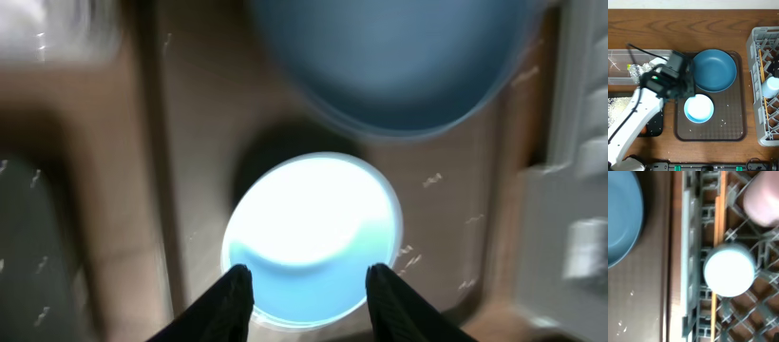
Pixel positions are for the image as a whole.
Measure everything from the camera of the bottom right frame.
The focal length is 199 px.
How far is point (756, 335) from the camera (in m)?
0.32
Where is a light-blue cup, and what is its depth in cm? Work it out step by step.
Pixel: (729, 270)
Endpoints: (703, 269), (755, 269)
Size in the image = 755 - 703 = 52 px
True size ≈ 5.8 cm
Distance from the camera = focal length * true size / size in the image = 199 * 5.8 / 52 = 22.2 cm
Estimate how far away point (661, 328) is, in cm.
37.6
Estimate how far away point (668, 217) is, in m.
0.34
